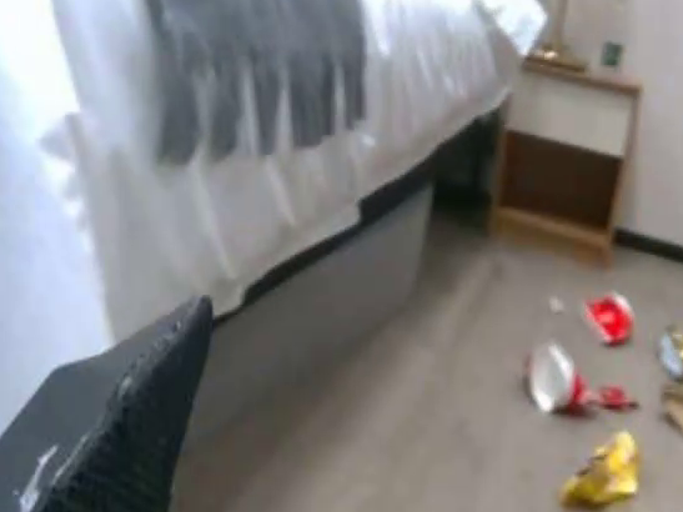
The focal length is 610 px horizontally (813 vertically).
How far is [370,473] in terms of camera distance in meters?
0.86

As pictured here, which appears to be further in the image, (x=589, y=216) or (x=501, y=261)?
(x=589, y=216)

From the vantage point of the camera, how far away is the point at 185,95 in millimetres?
549

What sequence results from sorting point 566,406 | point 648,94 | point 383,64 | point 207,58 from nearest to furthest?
point 207,58 → point 383,64 → point 566,406 → point 648,94

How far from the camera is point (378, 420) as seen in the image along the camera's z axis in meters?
0.99

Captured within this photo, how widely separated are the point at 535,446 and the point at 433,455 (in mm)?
190

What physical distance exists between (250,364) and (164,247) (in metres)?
0.37

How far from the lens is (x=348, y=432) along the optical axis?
0.94 m

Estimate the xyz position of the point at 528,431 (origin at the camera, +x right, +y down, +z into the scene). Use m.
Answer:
(0.327, 0.228, 1.025)

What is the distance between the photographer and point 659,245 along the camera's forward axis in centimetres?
201.8

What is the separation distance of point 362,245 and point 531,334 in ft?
1.49

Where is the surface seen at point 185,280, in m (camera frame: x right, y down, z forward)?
(-0.146, 0.018, 0.594)

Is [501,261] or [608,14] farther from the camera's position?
[608,14]

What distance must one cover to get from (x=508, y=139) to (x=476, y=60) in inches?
17.76

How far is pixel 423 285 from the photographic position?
1.49 m

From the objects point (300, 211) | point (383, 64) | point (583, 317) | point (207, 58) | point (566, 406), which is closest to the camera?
point (207, 58)

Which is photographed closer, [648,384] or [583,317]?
[648,384]

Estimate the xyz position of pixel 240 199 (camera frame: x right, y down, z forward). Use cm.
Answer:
(-10.4, -4.4, 65.6)

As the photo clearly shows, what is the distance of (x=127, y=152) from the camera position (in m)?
0.50

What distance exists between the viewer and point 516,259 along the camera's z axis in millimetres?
1759

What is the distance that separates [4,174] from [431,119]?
0.94m

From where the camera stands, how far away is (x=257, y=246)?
2.333 feet

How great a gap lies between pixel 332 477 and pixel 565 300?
939 mm
